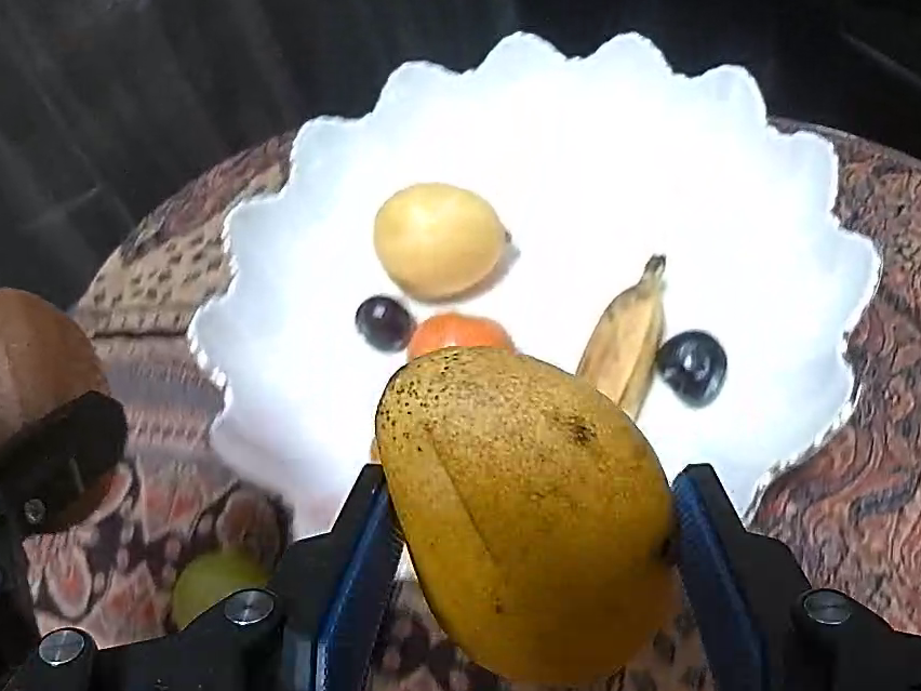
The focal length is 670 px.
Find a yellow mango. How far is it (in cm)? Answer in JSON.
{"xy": [528, 512], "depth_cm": 9.6}
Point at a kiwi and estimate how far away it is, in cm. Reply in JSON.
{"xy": [3, 398], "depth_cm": 10.7}
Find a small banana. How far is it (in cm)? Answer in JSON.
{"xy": [625, 344], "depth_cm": 26.3}
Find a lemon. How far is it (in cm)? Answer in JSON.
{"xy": [438, 241], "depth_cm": 29.2}
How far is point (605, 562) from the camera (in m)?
0.10
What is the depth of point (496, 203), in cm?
34.8
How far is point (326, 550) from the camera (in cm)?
8.6
